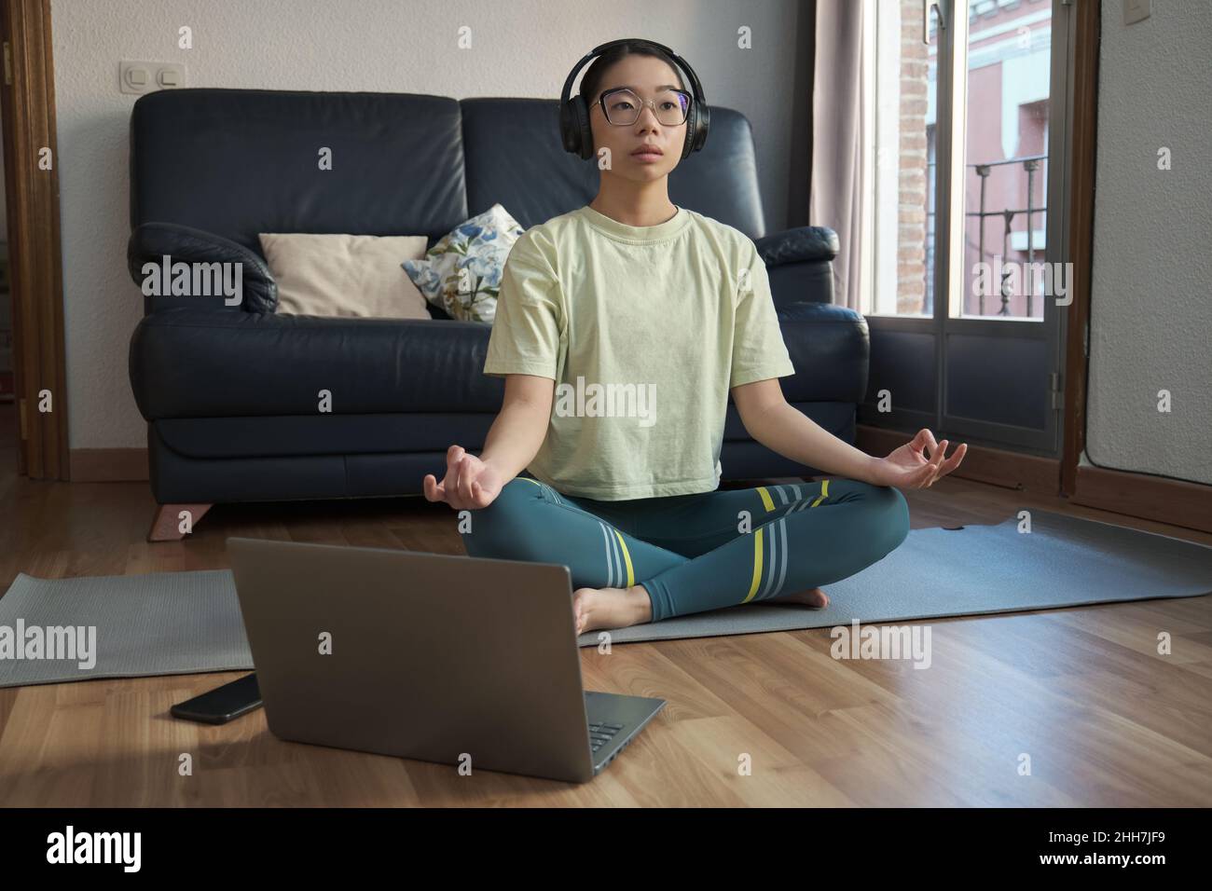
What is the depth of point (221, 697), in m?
1.291
